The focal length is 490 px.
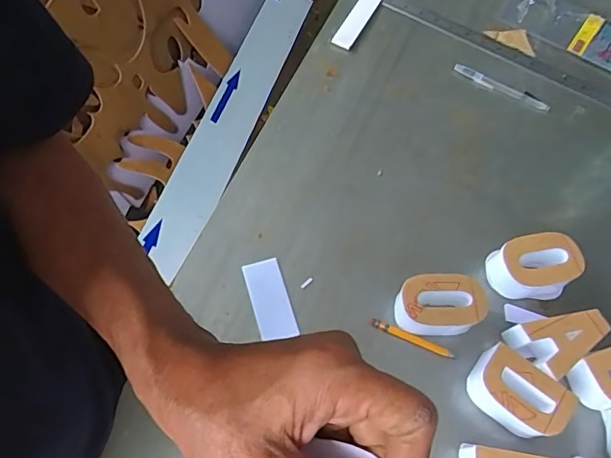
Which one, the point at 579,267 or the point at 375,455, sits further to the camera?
the point at 579,267

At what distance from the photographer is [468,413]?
48.9cm

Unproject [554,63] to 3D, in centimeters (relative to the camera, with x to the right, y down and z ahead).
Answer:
(35.7, -23.9, 70.4)

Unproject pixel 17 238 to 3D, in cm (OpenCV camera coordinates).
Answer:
(-15.7, 0.5, 26.7)

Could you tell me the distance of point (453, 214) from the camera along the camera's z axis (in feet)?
1.90

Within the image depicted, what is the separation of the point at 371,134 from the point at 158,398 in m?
0.47

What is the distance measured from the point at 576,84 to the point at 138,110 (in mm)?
1063

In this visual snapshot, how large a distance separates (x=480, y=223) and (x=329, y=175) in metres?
0.19

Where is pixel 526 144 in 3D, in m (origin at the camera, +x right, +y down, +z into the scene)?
(0.288, -0.110, 0.638)

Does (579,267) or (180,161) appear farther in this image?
(180,161)

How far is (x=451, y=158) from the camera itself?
2.031 feet

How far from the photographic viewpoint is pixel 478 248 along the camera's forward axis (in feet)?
1.85

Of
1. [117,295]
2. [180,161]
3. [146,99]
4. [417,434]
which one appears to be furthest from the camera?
[180,161]

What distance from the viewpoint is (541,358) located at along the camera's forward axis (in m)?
0.47

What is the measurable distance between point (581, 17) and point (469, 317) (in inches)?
21.88

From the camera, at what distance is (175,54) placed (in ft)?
4.73

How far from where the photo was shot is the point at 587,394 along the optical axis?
470 mm

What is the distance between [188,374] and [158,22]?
1328 mm

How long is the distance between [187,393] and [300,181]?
0.40 meters

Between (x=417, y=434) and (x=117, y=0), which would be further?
(x=117, y=0)

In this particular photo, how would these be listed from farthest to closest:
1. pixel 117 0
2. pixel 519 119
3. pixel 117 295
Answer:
pixel 117 0, pixel 519 119, pixel 117 295

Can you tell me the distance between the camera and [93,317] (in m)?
0.26

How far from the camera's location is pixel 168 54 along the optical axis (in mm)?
1411
